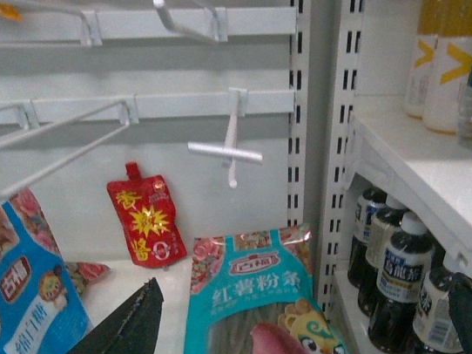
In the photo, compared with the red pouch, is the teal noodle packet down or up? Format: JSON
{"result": "down"}
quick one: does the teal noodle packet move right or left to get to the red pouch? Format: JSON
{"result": "left"}
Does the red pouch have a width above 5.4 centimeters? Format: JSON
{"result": true}
